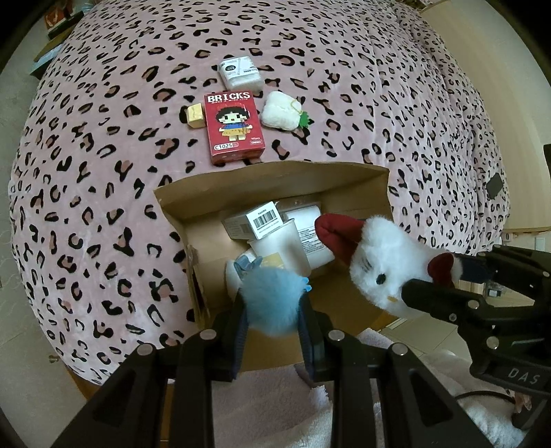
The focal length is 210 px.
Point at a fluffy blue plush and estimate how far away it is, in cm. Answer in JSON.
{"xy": [272, 300], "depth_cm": 10.4}
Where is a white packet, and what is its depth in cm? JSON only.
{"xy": [239, 72], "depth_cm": 28.5}
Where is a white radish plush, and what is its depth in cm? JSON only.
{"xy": [281, 112], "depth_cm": 30.9}
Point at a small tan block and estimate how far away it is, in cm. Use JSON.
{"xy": [195, 115], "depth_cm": 27.8}
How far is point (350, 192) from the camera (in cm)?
25.7
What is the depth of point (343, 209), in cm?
27.9
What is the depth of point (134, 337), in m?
0.271
